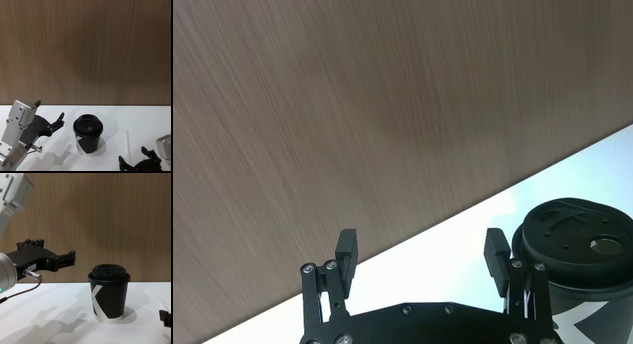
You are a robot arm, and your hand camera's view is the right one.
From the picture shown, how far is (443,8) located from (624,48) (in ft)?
1.151

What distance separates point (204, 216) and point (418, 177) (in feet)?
0.824

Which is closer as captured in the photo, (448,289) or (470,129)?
(448,289)

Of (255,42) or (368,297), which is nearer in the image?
(255,42)

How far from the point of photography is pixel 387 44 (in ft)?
1.163

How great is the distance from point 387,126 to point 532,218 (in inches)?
8.37

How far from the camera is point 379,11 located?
34.0 cm

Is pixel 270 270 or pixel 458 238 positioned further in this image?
pixel 458 238

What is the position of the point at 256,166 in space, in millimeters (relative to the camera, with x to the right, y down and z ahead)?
(-157, -5, 336)

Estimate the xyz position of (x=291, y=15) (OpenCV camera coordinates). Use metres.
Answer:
(-0.110, -0.155, 0.308)

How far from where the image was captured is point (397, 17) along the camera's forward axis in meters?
0.350

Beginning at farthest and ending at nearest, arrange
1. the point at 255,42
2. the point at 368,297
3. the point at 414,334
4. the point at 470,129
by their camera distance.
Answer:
the point at 470,129, the point at 368,297, the point at 255,42, the point at 414,334

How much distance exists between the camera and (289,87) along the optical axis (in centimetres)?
32.7

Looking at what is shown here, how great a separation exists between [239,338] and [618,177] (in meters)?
0.534

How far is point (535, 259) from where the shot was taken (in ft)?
0.661

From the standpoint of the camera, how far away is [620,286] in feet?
0.581

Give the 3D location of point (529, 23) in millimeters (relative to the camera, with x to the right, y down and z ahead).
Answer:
(173, -205, 422)

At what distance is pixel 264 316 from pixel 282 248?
0.300 feet

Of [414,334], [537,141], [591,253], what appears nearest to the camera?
[414,334]

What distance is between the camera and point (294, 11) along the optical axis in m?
0.308

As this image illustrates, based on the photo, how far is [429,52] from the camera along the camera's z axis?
1.237 feet

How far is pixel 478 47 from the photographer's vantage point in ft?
1.317

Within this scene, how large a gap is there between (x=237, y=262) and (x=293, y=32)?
0.260 m
